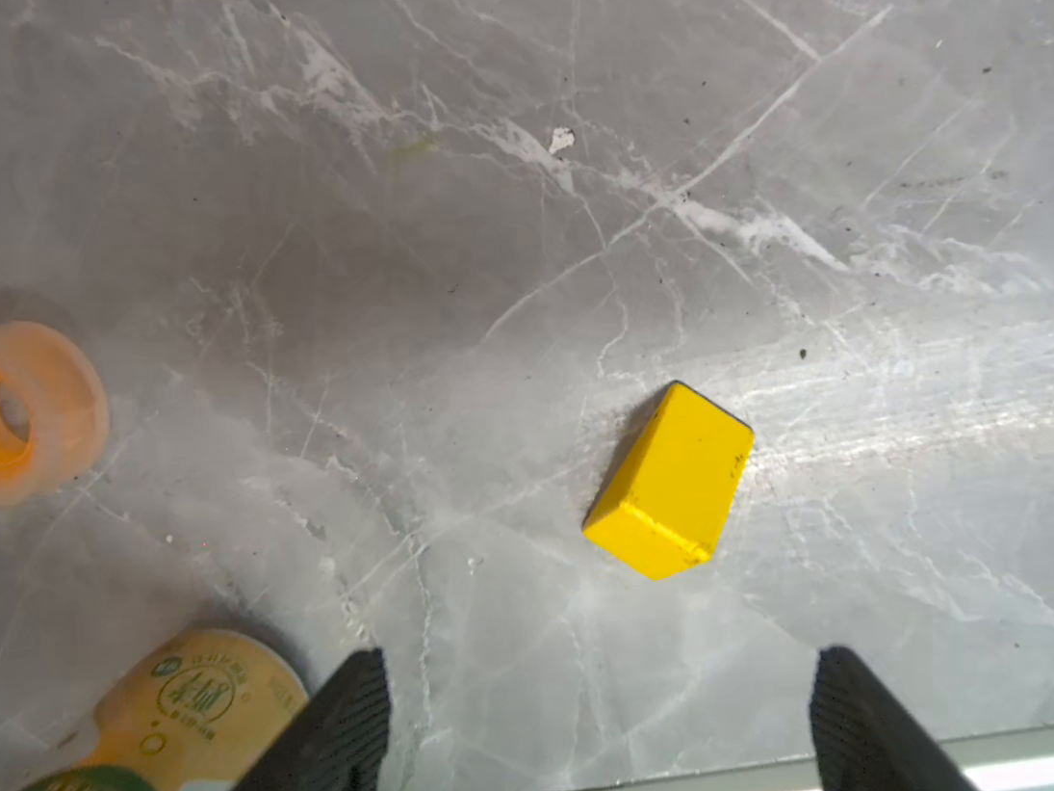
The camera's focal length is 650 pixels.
Range to the yellow block at pixel (659, 512) in centimeters?
17.0
gripper aperture needed for the yellow block at pixel (659, 512) in centimeters?
3.1
Need to know how long the yellow block at pixel (659, 512) is before moving on. Answer in centimeters.
4.9
